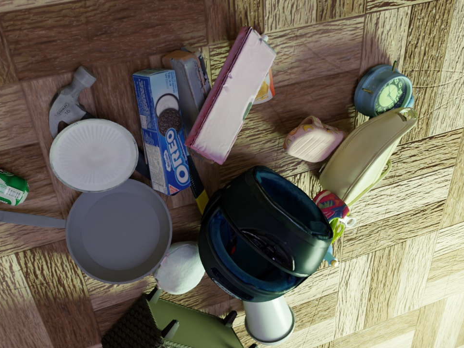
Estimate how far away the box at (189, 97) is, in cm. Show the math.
Edges: (165, 55), (190, 130)
Actual span parallel to the image plane ≈ 14.7 cm
Span in pixels = √((190 - 165)² + (130 - 55)²) = 79 px
Focal length ≈ 440 px
Distance = focal length · actual span / span in pixels = 440 · 14.7 / 79 = 81.9 cm
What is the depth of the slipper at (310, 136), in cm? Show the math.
Edges: (291, 130), (332, 151)
Actual span parallel to the image plane ≈ 9.8 cm
Span in pixels = √((332 - 291)² + (151 - 130)²) = 46 px
Distance = focal length · actual span / span in pixels = 440 · 9.8 / 46 = 93.7 cm
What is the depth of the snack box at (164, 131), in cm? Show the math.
Edges: (151, 69), (171, 195)
Actual span parallel to the image plane ≈ 23.3 cm
Span in pixels = √((171 - 151)² + (195 - 69)²) = 128 px
Distance = focal length · actual span / span in pixels = 440 · 23.3 / 128 = 80.1 cm
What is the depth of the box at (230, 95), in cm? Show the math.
Edges: (263, 35), (201, 156)
Actual span parallel to the image plane ≈ 24.0 cm
Span in pixels = √((263 - 201)² + (156 - 35)²) = 136 px
Distance = focal length · actual span / span in pixels = 440 · 24.0 / 136 = 77.6 cm
